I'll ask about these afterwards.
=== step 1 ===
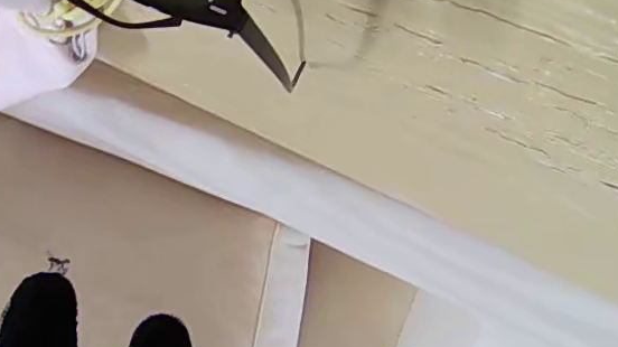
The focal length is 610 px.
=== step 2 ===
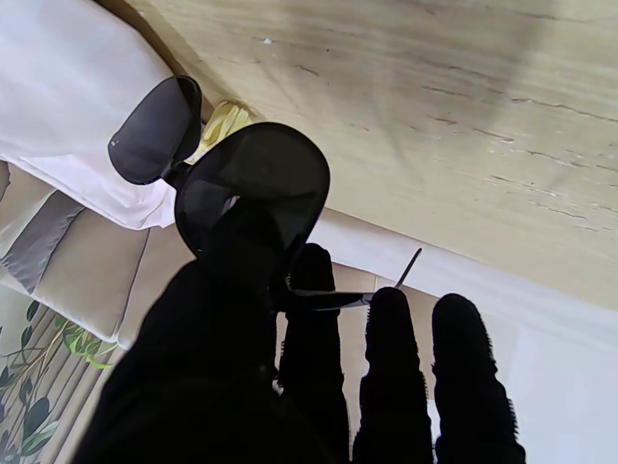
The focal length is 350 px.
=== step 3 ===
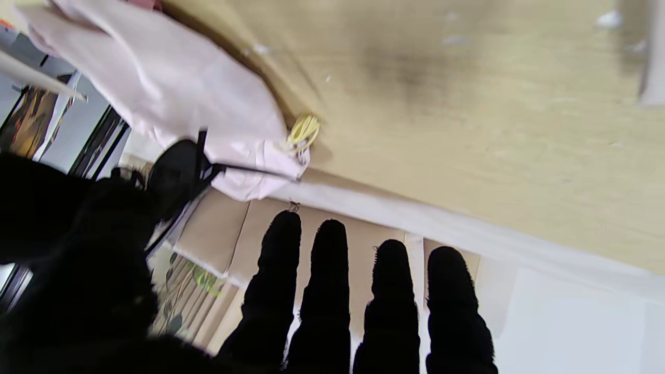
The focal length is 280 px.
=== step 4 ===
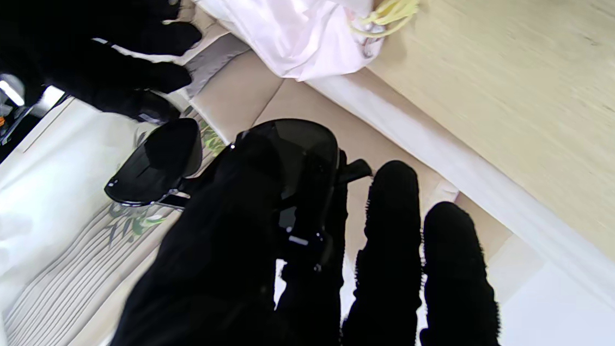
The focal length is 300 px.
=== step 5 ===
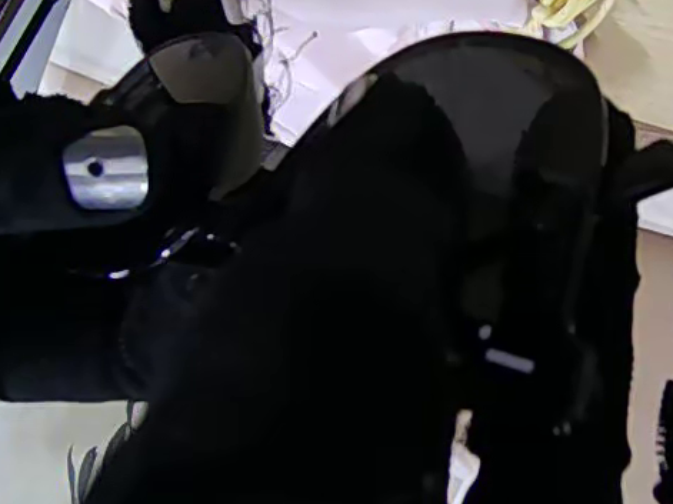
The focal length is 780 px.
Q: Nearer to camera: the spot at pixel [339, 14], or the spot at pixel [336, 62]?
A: the spot at pixel [339, 14]
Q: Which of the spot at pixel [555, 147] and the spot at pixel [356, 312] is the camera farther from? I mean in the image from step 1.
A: the spot at pixel [356, 312]
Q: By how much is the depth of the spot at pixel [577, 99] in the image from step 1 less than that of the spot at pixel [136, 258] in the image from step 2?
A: 11.1 in
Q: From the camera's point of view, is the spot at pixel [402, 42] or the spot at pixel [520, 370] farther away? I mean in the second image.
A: the spot at pixel [520, 370]
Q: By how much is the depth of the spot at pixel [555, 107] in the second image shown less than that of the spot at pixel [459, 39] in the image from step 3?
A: 1.5 in
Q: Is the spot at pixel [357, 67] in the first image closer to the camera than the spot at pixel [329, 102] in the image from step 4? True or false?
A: true
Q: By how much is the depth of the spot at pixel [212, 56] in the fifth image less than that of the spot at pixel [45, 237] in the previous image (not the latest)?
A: 21.2 in
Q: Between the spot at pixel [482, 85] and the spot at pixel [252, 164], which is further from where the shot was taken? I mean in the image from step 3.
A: the spot at pixel [252, 164]
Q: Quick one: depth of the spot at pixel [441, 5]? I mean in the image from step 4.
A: approx. 11.5 in
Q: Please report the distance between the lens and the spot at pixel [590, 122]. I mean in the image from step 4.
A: approx. 9.8 in
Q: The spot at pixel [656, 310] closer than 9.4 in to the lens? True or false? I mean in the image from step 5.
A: false
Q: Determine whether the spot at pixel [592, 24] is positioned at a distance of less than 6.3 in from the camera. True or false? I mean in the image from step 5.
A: false
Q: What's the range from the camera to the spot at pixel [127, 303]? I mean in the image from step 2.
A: approx. 20.9 in
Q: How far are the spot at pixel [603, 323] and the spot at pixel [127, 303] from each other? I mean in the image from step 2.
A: approx. 24.3 in
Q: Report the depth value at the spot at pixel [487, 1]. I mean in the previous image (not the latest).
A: approx. 9.6 in
